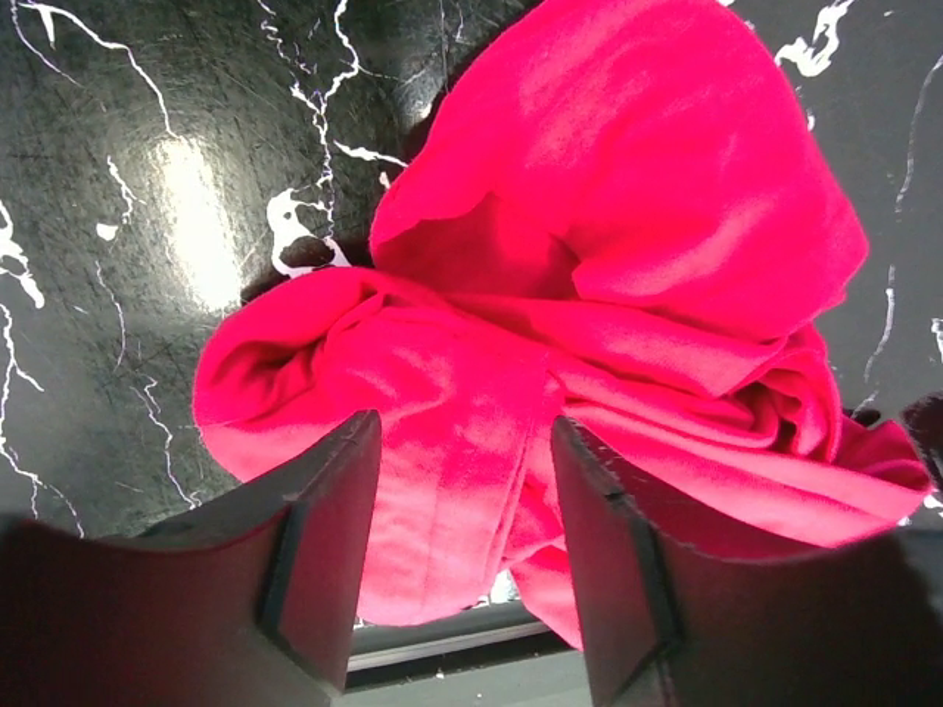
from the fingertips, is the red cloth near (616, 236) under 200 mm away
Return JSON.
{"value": true}
